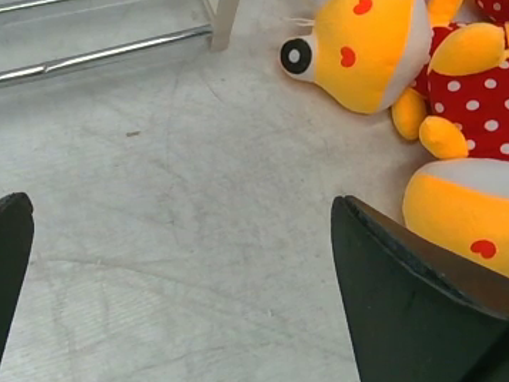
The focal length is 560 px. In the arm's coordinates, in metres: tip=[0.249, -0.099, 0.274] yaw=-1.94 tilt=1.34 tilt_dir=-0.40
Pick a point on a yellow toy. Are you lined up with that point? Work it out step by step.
Yellow toy: pixel (476, 106)
Where the gripper would land if it went straight down: (141, 333)
Gap right in the picture ≈ 0.222 m
Gap up in the picture ≈ 0.147 m
Picture right, in the arm's axes = (cos(yaw), sin(yaw)) = (cos(-1.94), sin(-1.94)) = (-0.361, -0.933)
Picture up, in the arm's axes = (-sin(yaw), cos(yaw)) = (0.933, -0.361)
Move = gap right * picture right + gap up * picture up = 0.222 * (-0.361, -0.933) + 0.147 * (0.933, -0.361) = (0.057, -0.260) m
Goal = tip + move = (0.249, -0.099) + (0.057, -0.260) = (0.306, -0.359) m
Distance to move = sqrt(0.057^2 + (-0.260)^2) = 0.266 m
Lined up (within 0.02 m)? 0.266 >= 0.02, so no
